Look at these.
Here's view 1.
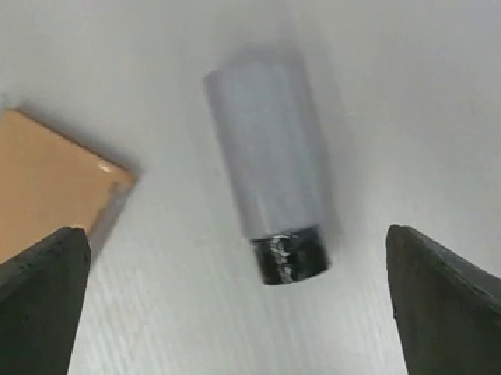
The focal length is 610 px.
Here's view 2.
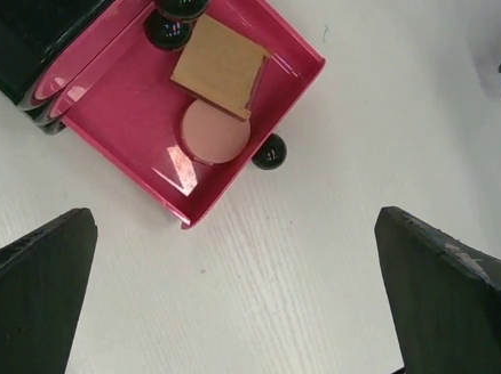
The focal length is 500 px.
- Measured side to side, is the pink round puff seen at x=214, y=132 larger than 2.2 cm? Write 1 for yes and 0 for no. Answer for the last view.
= 1
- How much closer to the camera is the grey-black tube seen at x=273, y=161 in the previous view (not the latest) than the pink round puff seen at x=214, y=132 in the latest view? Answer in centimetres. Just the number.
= 14.0
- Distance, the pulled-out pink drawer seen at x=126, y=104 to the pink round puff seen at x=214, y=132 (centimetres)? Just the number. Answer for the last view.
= 7.1
